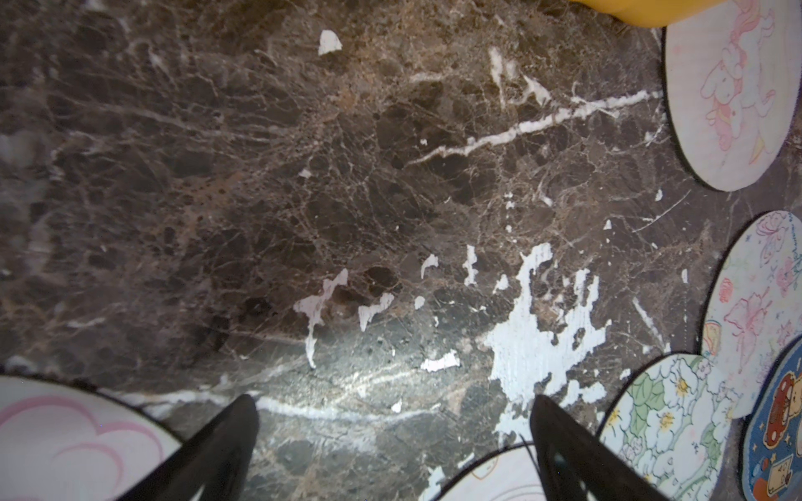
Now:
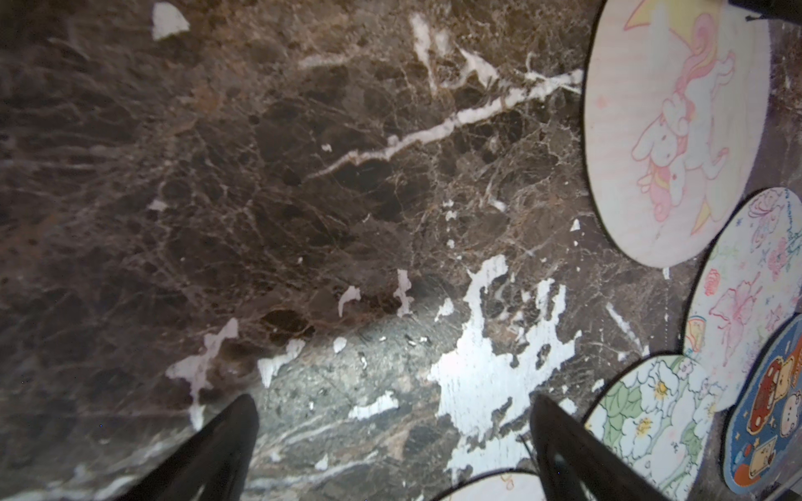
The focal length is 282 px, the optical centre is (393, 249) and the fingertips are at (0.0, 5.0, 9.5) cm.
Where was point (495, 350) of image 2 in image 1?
[539, 327]
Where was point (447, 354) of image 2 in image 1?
[500, 324]
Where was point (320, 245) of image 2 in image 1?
[412, 218]
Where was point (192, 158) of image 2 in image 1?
[332, 141]
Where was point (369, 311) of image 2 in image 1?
[443, 277]
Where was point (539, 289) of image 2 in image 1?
[577, 277]
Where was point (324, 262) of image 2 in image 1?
[414, 232]
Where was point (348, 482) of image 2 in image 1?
[415, 428]
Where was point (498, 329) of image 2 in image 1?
[542, 308]
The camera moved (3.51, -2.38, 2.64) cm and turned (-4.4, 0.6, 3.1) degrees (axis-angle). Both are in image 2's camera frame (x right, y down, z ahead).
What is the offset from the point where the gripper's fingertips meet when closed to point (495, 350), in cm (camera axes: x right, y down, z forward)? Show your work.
In image 1: (539, 327)
Lens distortion: small
Without the rotation = (539, 327) rotated by (4.4, -0.6, -3.1) degrees = (536, 296)
Disparity in y = 296 - 350 = -54 px
Pixels from centre = 296 - 249 = 47 px
Depth = (focal length * move down - pixels from centre * move ahead) / disparity = (282 * (-2.38) - 47 * 2.64) / (-54) = (-671.16 - 124.08) / (-54) = -795.24 / (-54) = 14.7 cm
Right of the camera: about 5.4 cm
Down from the camera: about 5.0 cm
From the fingertips = (right, down, depth) - fingertips = (5.4, 5.0, 14.7) - (0.0, 5.0, 9.5) = (5.4, 0.0, 5.2) cm
Between the fingers? no
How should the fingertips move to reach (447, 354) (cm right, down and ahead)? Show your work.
In image 1: (500, 324)
Lens distortion: small
Without the rotation = (500, 324) rotated by (4.4, -0.6, -3.1) degrees = (498, 295)
Disparity in y = 295 - 354 = -59 px
Pixels from centre = 295 - 249 = 46 px
Depth = (focal length * move down - pixels from centre * move ahead) / disparity = (282 * (-2.38) - 46 * 2.64) / (-59) = (-671.16 - 121.44) / (-59) = -792.6 / (-59) = 13.4 cm
Right of the camera: about 2.6 cm
Down from the camera: about 4.7 cm
From the fingertips = (right, down, depth) - fingertips = (2.6, 4.7, 13.4) - (0.0, 5.0, 9.5) = (2.6, -0.3, 3.9) cm
Between the fingers? no
